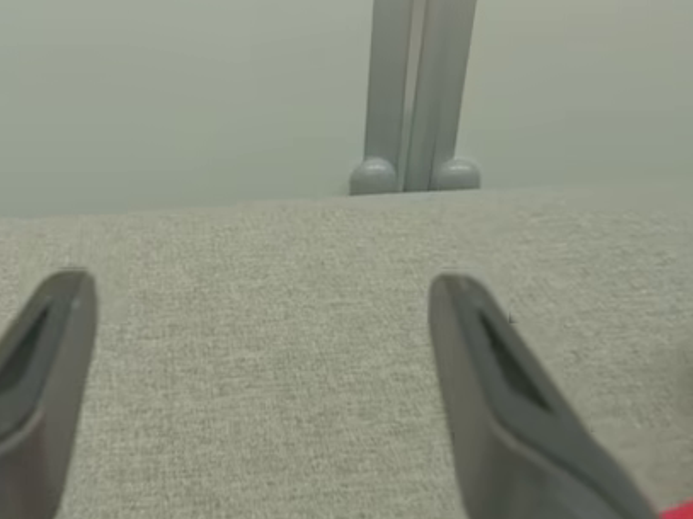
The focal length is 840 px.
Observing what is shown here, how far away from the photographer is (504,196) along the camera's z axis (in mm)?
405

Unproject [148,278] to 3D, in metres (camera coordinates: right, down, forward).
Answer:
(-0.076, 0.007, 0.316)

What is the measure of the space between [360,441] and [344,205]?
0.160 m

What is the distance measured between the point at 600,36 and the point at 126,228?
474 millimetres

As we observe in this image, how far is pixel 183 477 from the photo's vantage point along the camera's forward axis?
226mm

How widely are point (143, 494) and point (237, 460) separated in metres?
0.028

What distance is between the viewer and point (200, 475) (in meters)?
0.227

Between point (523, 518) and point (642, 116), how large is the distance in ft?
2.318

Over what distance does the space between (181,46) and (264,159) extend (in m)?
0.119

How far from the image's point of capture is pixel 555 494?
7.8 centimetres

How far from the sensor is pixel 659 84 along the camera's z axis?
720 mm

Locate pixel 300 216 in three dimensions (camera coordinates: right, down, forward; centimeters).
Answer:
(-2.1, -1.9, 36.9)

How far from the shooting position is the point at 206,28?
62.6 cm

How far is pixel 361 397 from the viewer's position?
25.9 centimetres

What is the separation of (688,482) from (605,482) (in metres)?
0.179

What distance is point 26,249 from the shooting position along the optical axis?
334mm

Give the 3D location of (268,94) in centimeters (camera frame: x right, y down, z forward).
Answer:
(-6.3, -13.3, 66.6)

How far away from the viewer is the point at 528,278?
1.081ft
